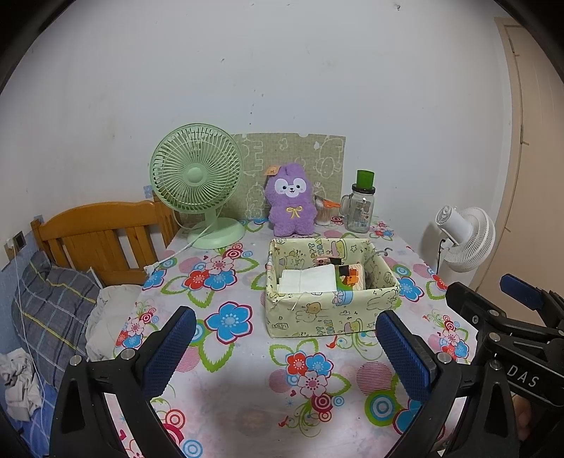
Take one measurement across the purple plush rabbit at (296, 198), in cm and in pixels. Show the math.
Actual span: about 13.6 cm
Edge pixels: (268, 203), (314, 196)
Span in pixels = sqrt((314 - 268)^2 + (203 - 196)^2) = 47 px
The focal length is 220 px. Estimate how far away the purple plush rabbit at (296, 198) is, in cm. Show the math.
Depth = focal length * actual span / span in pixels = 220 * 13.6 / 47 = 63.7 cm
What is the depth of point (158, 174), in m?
0.405
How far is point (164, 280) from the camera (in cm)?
43.5
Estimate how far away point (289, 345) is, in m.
0.311
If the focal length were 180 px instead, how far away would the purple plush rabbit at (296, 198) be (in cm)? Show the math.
Depth = focal length * actual span / span in pixels = 180 * 13.6 / 47 = 52.1 cm
